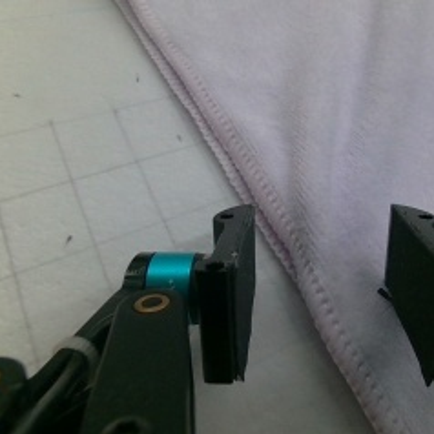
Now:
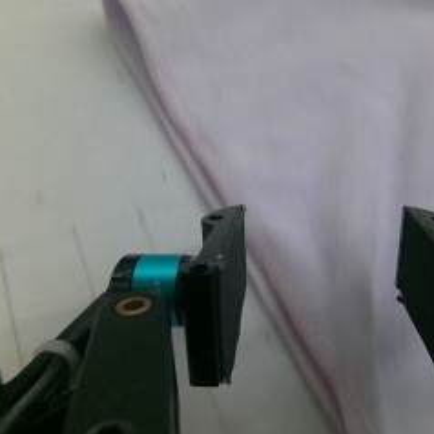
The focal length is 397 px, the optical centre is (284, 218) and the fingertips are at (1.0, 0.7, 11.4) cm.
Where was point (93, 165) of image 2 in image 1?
[69, 68]
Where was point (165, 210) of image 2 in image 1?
[138, 106]
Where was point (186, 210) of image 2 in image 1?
[159, 107]
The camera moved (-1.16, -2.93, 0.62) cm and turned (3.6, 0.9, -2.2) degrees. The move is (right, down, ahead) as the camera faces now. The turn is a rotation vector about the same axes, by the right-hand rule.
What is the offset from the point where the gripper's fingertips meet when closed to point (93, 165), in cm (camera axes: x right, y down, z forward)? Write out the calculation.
Match in image 1: (69, 68)
Lens distortion: small
With the camera's turn undone = (69, 68) rotated by (-3.6, -0.9, 2.2) degrees = (71, 87)
Parallax in y = 87 - 165 = -78 px
Pixels from centre = 87 - 218 = -131 px
Depth = (focal length * move down - pixels from centre * move ahead) / parallax = (397 * (-2.93) - (-131) * 0.62) / (-78) = (-1163.21 - (-81.22)) / (-78) = -1081.99 / (-78) = 13.9 cm
Right of the camera = (x - centre x) * depth / focal length = (93 - 284) * 13.9 / 397 = -6.7 cm
Down from the camera = (y - centre y) * depth / focal length = (165 - 218) * 13.9 / 397 = -1.9 cm
From the fingertips = (right, down, depth) - fingertips = (-6.7, -1.9, 13.9) - (1.0, 0.7, 11.4) = (-7.7, -2.6, 2.5) cm
Between the fingers? no
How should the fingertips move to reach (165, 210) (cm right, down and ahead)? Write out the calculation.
Match in image 1: (138, 106)
Lens distortion: small
With the camera's turn undone = (138, 106) rotated by (-3.6, -0.9, 2.2) degrees = (137, 126)
Parallax in y = 126 - 210 = -84 px
Pixels from centre = 126 - 218 = -92 px
Depth = (focal length * move down - pixels from centre * move ahead) / parallax = (397 * (-2.93) - (-92) * 0.62) / (-84) = (-1163.21 - (-57.04)) / (-84) = -1106.17 / (-84) = 13.2 cm
Right of the camera = (x - centre x) * depth / focal length = (165 - 284) * 13.2 / 397 = -4.0 cm
Down from the camera = (y - centre y) * depth / focal length = (210 - 218) * 13.2 / 397 = -0.3 cm
From the fingertips = (right, down, depth) - fingertips = (-4.0, -0.3, 13.2) - (1.0, 0.7, 11.4) = (-5.0, -1.0, 1.8) cm
Between the fingers? no
